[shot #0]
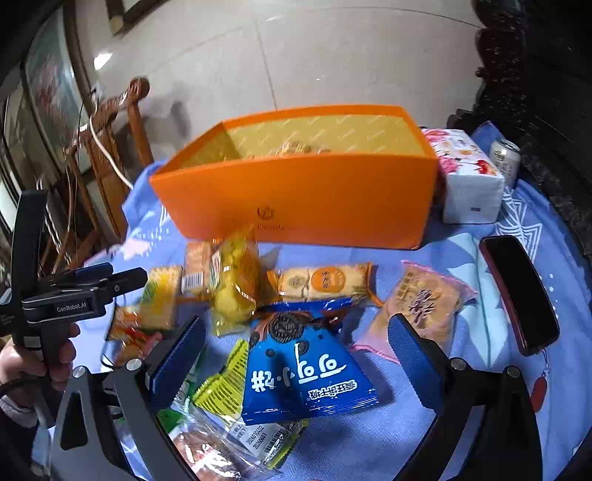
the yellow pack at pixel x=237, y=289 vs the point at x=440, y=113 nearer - the yellow pack at pixel x=237, y=289
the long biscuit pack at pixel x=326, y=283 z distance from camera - 20.8 cm
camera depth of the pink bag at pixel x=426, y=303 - 16.4 cm
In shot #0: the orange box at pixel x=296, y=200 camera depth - 22.5 cm
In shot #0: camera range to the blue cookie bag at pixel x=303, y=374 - 13.7 cm
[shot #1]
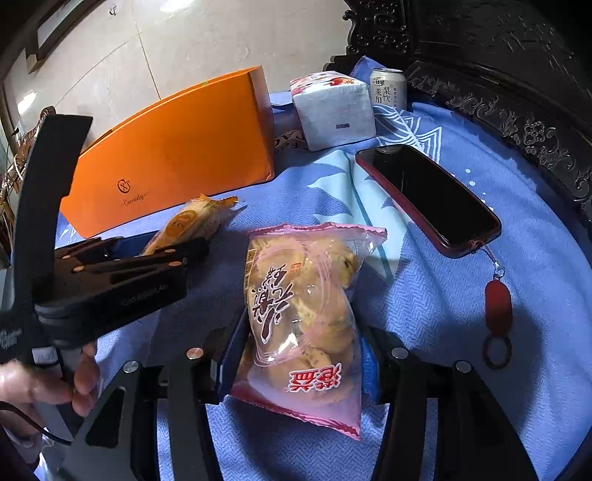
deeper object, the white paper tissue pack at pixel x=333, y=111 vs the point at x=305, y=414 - the white paper tissue pack at pixel x=333, y=111
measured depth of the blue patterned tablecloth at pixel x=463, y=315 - 10.9 cm
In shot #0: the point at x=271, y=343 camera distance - 16.0 cm
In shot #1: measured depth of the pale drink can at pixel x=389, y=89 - 28.0 cm
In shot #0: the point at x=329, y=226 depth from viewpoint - 24.2 cm
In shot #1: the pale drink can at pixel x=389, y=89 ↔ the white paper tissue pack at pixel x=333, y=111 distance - 16.4 cm
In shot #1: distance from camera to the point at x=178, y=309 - 14.7 cm
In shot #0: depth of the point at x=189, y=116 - 51.0 cm
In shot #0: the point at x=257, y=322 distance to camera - 18.2 cm
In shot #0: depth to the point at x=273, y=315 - 17.8 cm
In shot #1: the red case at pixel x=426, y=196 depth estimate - 17.0 cm
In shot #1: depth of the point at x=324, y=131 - 24.0 cm
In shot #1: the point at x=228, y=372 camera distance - 7.2 cm
